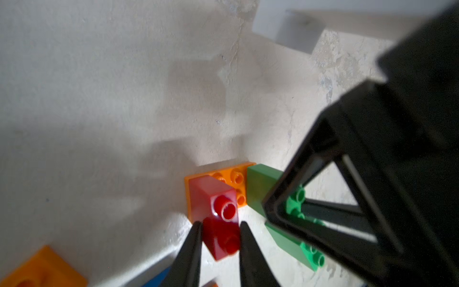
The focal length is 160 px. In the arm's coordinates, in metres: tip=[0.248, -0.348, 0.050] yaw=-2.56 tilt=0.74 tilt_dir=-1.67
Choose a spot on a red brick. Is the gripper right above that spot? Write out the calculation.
Red brick: at (213, 198)
Going straight down, the gripper lands at: (222, 230)
Error right in the image ≈ -0.011 m
Error up in the image ≈ 0.020 m
Image right, in the arm's axes = (cos(yaw), sin(yaw)) = (cos(-2.56), sin(-2.56)) = (-0.836, -0.549)
Image up, in the arm's axes = (-sin(yaw), cos(yaw)) = (0.549, -0.836)
Move = error right × image right + error up × image up = -0.011 × (-0.836, -0.549) + 0.020 × (0.549, -0.836) = (0.020, -0.011) m
Target = tip + move = (0.248, -0.348) + (0.020, -0.011) = (0.268, -0.359) m
Length of the move = √(0.020² + (-0.011)²) = 0.023 m
Lined up (within 0.02 m)? 0.023 ≥ 0.02, so no
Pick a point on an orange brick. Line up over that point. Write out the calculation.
Orange brick: at (236, 175)
Going straight down, the gripper lands at: (222, 230)
Error right in the image ≈ 0.025 m
Error up in the image ≈ 0.025 m
Image right, in the arm's axes = (cos(yaw), sin(yaw)) = (cos(-2.56), sin(-2.56)) = (-0.836, -0.549)
Image up, in the arm's axes = (-sin(yaw), cos(yaw)) = (0.549, -0.836)
Move = error right × image right + error up × image up = 0.025 × (-0.836, -0.549) + 0.025 × (0.549, -0.836) = (-0.007, -0.035) m
Target = tip + move = (0.248, -0.348) + (-0.007, -0.035) = (0.241, -0.383) m
Length of the move = √((-0.007)² + (-0.035)²) = 0.036 m
Already lined up (within 0.02 m)? 0.036 ≥ 0.02, so no
